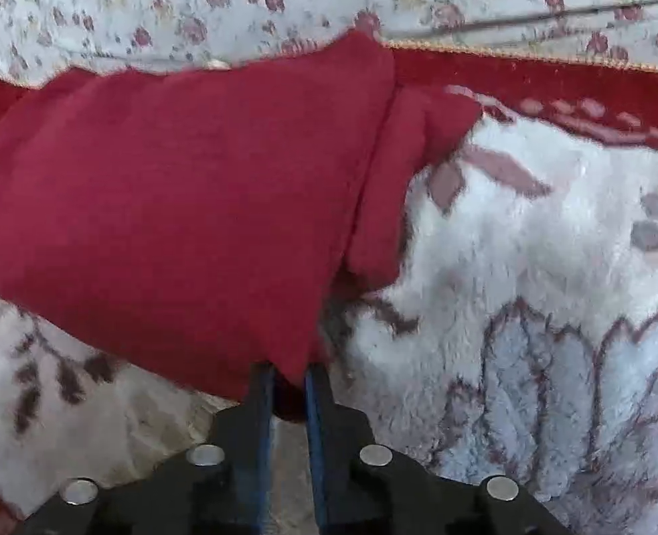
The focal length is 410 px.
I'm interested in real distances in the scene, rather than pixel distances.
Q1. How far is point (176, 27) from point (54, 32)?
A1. Approximately 223 millimeters.

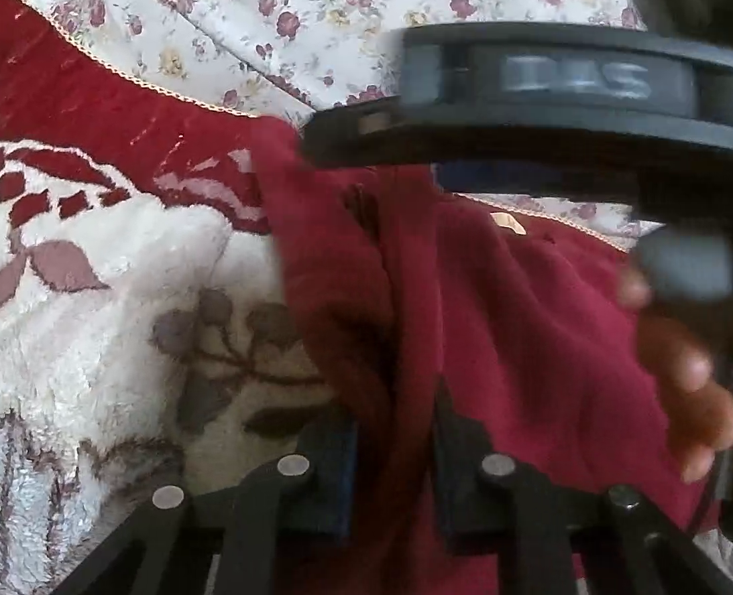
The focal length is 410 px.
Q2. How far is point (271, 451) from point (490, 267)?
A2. Approximately 137 millimeters.

